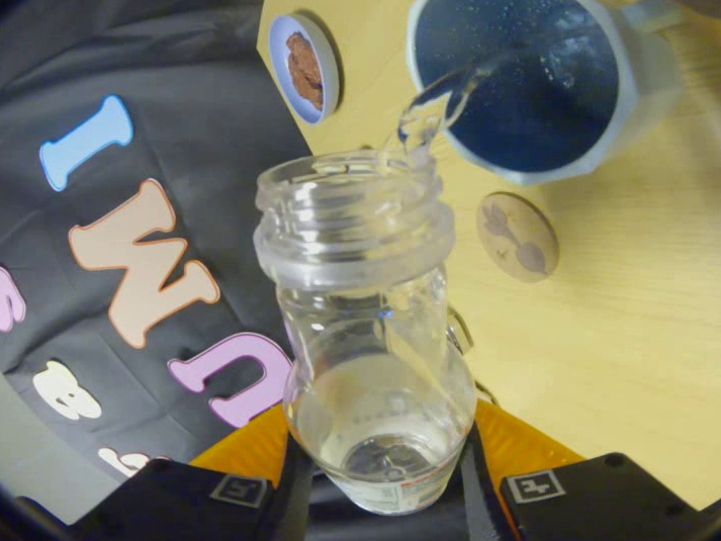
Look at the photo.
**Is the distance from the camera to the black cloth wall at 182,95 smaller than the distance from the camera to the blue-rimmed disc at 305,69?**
No.

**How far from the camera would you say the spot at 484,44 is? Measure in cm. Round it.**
11 cm.

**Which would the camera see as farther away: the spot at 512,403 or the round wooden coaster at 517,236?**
The spot at 512,403.

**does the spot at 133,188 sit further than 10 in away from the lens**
Yes.

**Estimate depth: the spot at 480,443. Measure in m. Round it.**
0.09 m.

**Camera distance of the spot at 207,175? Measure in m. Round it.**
0.68 m.

